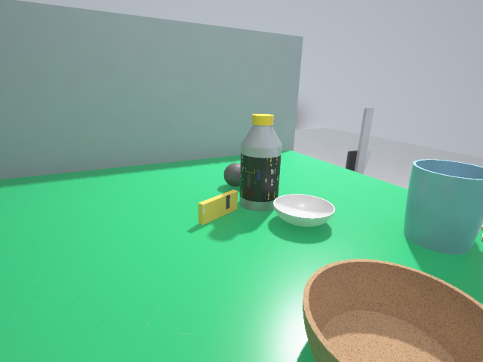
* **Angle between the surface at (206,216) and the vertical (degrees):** 0 deg
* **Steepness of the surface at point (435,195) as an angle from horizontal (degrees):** 87 deg
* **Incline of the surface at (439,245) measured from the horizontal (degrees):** 83 deg
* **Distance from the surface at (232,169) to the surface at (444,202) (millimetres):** 304 mm
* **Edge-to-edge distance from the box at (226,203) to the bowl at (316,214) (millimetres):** 55 mm
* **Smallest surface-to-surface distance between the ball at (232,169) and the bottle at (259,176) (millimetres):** 36 mm
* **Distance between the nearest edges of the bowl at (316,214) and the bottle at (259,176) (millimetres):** 11 mm
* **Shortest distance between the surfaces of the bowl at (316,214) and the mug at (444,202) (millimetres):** 86 mm
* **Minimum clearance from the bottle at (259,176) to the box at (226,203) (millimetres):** 11 mm
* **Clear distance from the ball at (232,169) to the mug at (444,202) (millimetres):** 248 mm
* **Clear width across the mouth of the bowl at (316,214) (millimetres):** 78 mm
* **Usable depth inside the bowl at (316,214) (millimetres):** 19 mm
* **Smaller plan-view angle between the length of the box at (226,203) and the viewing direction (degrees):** 39 deg
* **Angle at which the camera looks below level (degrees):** 19 deg
